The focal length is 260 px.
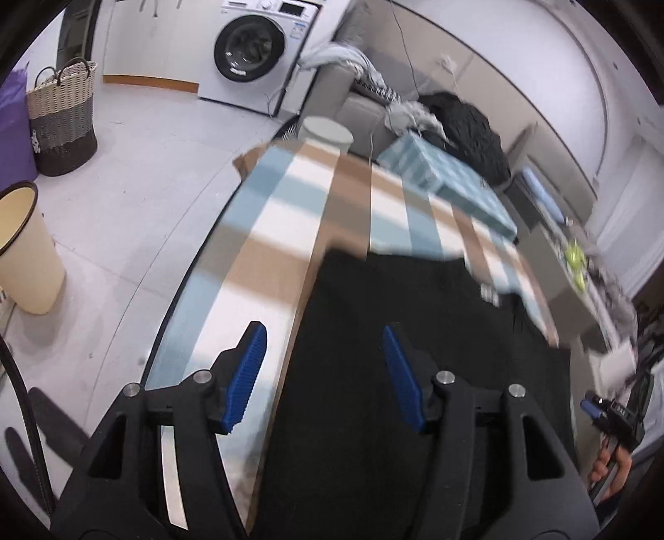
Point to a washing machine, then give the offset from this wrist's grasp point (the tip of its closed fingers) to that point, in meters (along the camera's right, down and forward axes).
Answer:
(257, 46), offset (-0.473, -1.577, 1.165)

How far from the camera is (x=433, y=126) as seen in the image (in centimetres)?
126.6

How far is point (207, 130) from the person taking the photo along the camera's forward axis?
1261mm

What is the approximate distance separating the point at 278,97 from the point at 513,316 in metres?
1.867

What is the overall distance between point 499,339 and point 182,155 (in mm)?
1372

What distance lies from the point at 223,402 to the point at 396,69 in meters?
2.442

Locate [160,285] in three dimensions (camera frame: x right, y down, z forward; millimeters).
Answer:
(-486, 72, 647)

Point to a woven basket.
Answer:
(62, 121)

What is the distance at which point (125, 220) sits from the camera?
0.716 metres

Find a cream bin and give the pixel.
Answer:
(25, 249)

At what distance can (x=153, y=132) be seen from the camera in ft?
3.567

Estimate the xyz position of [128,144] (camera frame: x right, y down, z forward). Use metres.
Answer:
(-1.044, -0.623, 0.955)

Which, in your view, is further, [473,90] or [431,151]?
[473,90]

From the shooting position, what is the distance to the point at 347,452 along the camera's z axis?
14.5cm

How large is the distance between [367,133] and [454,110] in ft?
2.240

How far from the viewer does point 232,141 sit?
1.275 meters

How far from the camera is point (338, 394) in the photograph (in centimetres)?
18.0

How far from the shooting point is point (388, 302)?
0.255 meters

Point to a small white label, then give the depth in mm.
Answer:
(490, 295), 360 mm

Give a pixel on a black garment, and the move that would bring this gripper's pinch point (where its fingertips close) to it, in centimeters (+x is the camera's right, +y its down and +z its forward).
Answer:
[456, 318], offset (16.1, 3.5, 14.4)

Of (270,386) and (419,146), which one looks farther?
(419,146)

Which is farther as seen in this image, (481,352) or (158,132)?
(158,132)
